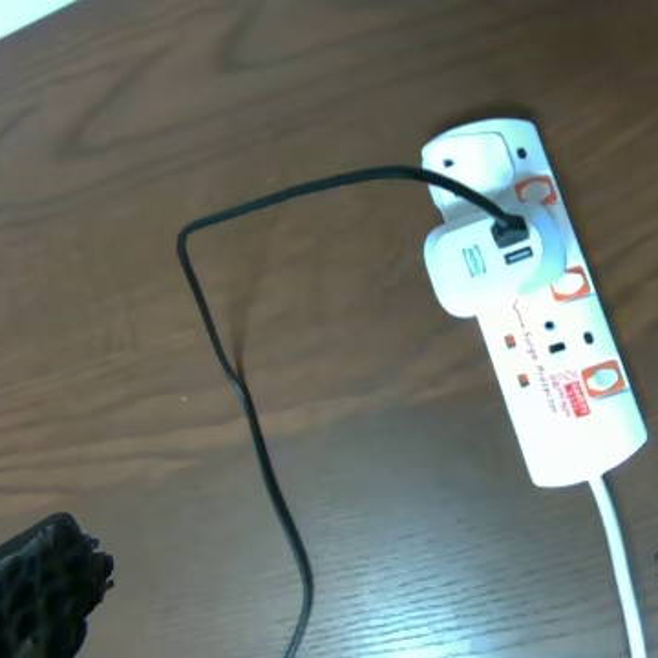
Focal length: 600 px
The arm's lateral step to align the jaws with the power strip located at x=563, y=366 is 10 centimetres right.
Along where the gripper points, the separation between its tips and the power strip located at x=563, y=366 is 21 centimetres.
